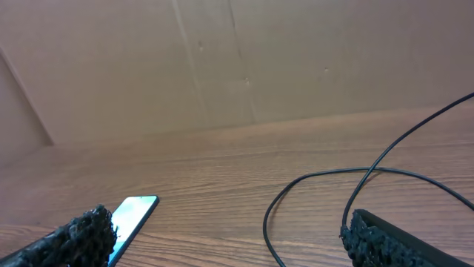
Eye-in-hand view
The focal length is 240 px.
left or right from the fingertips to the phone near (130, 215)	left
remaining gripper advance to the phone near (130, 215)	24.1 cm
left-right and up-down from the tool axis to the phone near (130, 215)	18.1 cm to the left and 22.9 cm down
